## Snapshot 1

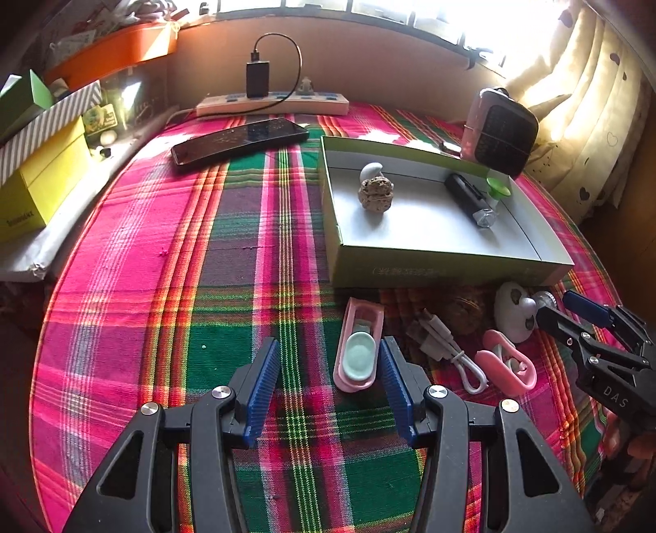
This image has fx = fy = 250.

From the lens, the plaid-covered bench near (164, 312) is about 5.1 in away.
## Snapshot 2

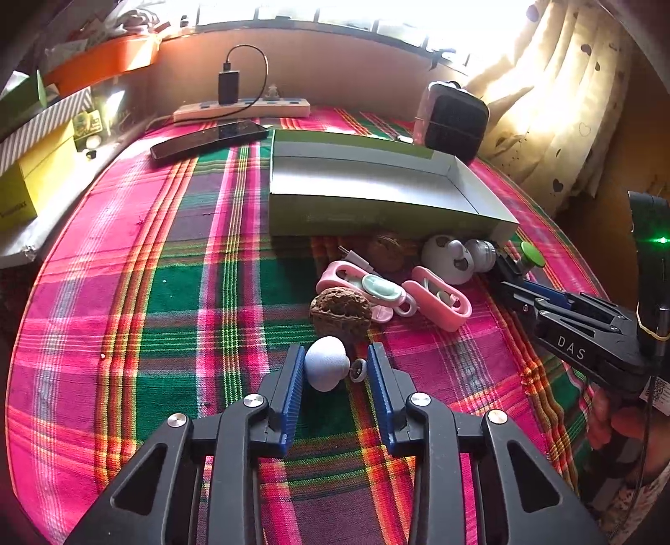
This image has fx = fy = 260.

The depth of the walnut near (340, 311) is 4.9 in.
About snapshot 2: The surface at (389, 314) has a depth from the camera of 6.1 in.
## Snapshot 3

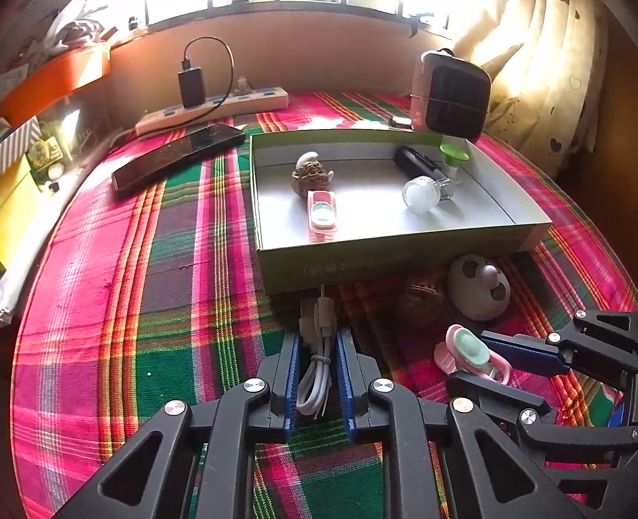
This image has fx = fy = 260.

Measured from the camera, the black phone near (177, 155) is 9.3 in away.
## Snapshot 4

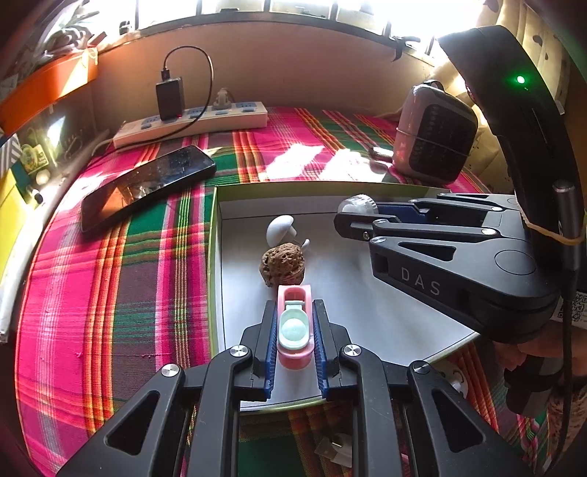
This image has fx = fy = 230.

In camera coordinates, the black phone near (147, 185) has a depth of 7.4 in.
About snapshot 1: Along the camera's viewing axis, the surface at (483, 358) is 4.8 in out.
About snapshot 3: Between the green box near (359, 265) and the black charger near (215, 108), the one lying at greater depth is the black charger.
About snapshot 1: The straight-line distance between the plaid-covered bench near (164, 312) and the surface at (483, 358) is 7.5 in.
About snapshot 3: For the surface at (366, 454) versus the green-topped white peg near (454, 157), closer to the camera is the surface at (366, 454).
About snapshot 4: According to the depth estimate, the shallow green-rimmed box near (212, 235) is 5.1 in from the camera.
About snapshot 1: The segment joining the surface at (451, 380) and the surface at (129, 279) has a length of 8.5 in.
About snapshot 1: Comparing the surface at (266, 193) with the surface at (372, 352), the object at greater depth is the surface at (266, 193).
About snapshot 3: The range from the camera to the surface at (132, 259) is 6.1 in.
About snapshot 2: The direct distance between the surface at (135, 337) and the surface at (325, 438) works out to 4.7 in.
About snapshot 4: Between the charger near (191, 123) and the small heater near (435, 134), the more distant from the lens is the charger.
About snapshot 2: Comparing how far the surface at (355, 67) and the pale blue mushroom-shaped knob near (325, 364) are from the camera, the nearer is the pale blue mushroom-shaped knob near (325, 364).
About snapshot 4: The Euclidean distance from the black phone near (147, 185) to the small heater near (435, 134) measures 13.1 in.
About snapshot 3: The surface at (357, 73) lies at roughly 18.7 in from the camera.
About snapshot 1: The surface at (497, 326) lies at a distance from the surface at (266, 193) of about 8.2 in.
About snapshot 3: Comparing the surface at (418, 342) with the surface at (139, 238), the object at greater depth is the surface at (139, 238).
